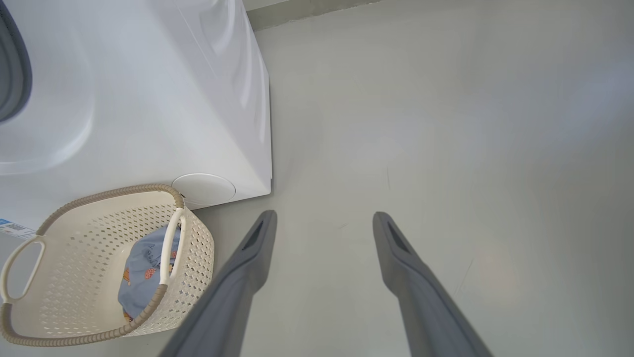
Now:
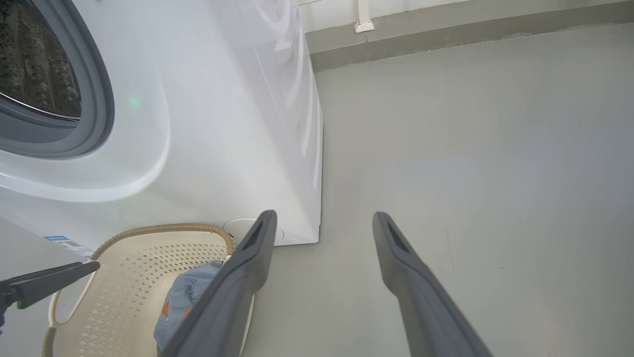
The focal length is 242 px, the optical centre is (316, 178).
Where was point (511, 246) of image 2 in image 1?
[439, 174]
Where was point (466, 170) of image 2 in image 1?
[403, 114]
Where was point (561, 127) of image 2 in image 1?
[485, 69]
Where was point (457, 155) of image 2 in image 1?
[395, 101]
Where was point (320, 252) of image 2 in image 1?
[275, 204]
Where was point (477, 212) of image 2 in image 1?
[411, 150]
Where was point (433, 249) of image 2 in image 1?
[374, 185]
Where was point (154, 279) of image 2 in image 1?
[111, 251]
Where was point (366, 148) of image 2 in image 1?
[313, 102]
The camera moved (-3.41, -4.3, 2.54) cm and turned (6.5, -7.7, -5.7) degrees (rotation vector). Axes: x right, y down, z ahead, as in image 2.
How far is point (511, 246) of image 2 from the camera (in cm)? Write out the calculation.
Same point in image 1: (439, 174)
Lens distortion: small
Without the rotation = (439, 174) rotated by (-6.5, 7.7, 5.7) degrees = (483, 217)
Parallax in y = 217 − 246 = -29 px
Pixels from centre = 217 − 178 = 39 px
Depth = (focal length × move down − pixels from centre × move ahead) ÷ parallax = (242 × (-4.3) − 39 × 2.54) ÷ (-29) = (-1040.6 − 99.06) ÷ (-29) = -1139.66 ÷ (-29) = 39.3 cm
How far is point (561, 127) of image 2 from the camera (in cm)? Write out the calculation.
Same point in image 1: (485, 69)
Lens distortion: too large to triangulate
Depth ≈ 50.0 cm
